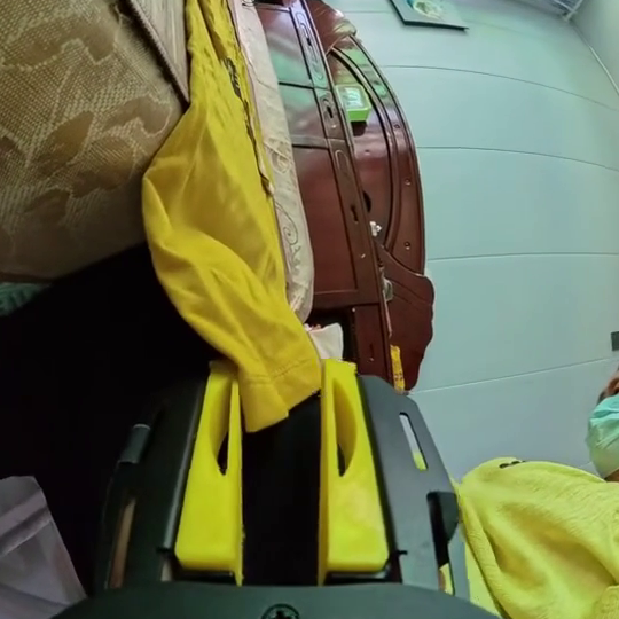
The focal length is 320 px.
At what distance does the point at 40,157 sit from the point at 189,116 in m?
0.085

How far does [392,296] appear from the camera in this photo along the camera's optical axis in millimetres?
1221

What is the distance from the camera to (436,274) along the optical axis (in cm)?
132.8

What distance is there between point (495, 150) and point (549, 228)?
1.485 ft

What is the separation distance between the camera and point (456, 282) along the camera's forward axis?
1.324 meters

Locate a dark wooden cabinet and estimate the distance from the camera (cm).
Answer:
[350,187], 116.4 cm

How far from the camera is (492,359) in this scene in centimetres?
128.6

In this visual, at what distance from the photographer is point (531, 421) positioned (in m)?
1.250

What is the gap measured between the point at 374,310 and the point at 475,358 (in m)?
0.552

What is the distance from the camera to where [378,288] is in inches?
44.78

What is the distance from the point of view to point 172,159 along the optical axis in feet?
0.533

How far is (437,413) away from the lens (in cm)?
126.6

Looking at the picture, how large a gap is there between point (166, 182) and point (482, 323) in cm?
141.1

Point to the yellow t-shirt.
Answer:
[218,210]

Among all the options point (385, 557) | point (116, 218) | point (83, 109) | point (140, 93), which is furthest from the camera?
point (116, 218)

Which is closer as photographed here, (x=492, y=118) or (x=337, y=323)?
(x=337, y=323)

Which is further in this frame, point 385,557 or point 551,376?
point 551,376

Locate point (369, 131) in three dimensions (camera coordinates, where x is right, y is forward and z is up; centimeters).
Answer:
(27.0, 132.6, 78.9)

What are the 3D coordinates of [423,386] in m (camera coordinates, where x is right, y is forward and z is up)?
(0.481, 1.279, -0.307)
